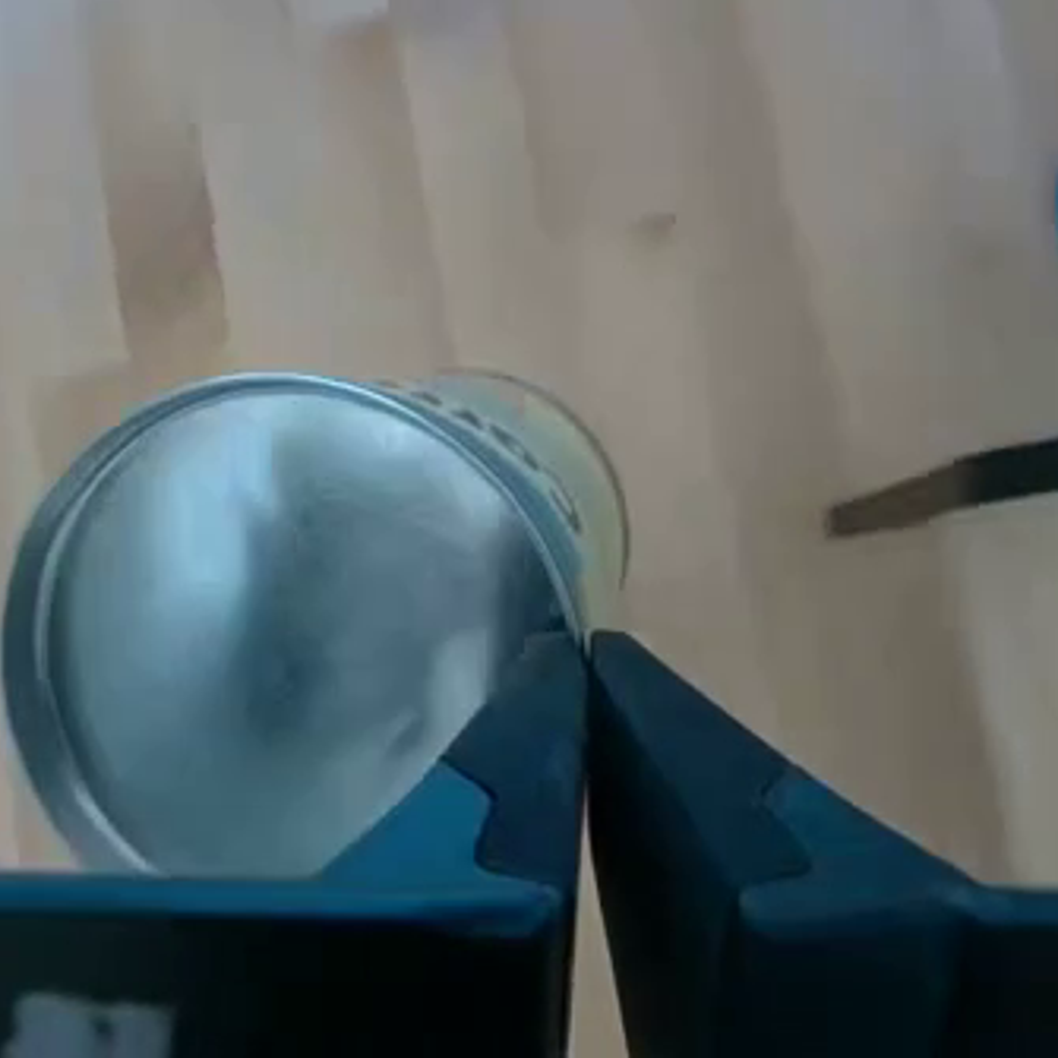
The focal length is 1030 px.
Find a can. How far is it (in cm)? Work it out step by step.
Position in the image: (307, 547)
Edges: (4, 625), (604, 625)
Apparent size = 604 - 4 = 600 px
True size ~ 7.1 cm
Depth = focal length * true size / apparent size = 1030 * 7.1 / 600 = 12.2 cm
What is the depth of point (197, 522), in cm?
12.2
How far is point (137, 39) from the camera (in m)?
0.454
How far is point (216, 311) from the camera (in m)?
0.436
